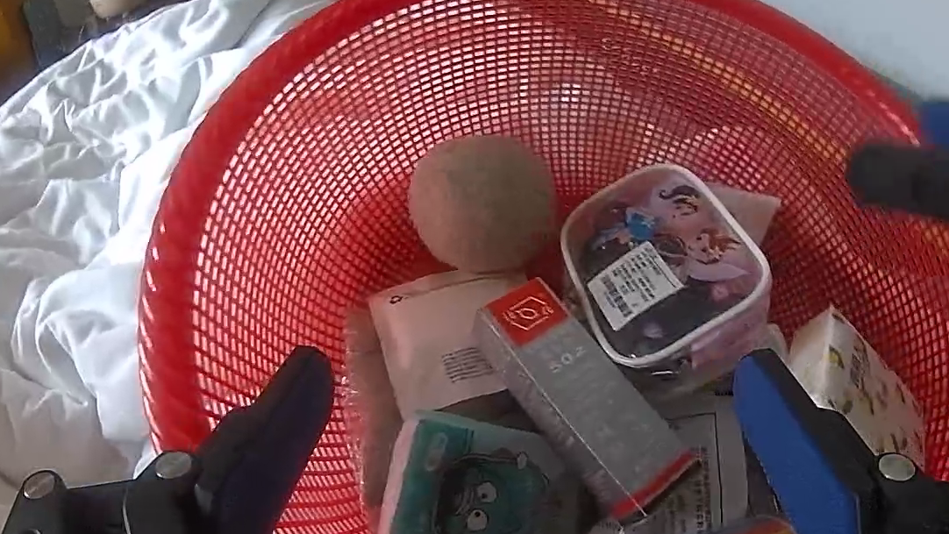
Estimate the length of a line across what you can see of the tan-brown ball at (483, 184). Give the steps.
Physical size ≈ 6.0 cm
Endpoints: (474, 274), (489, 135)
Size in pixels = √((489 - 474)² + (274 - 135)²) = 140 px
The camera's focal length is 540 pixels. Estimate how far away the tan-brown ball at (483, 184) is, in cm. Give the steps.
Depth = focal length × physical size / size in pixels = 540 × 6.0 / 140 = 23.1 cm
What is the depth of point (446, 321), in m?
0.22
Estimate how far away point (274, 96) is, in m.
0.19
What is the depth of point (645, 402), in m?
0.17
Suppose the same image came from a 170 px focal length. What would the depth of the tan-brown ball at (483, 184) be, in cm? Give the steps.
Depth = focal length × physical size / size in pixels = 170 × 6.0 / 140 = 7.3 cm
